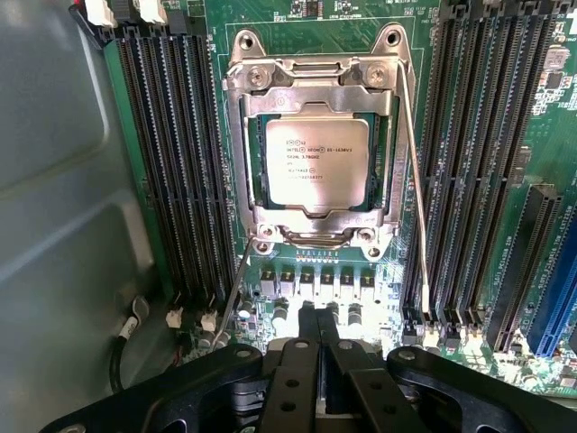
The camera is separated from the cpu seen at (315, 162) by fifteen centimetres.
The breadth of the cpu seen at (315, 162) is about four centimetres.
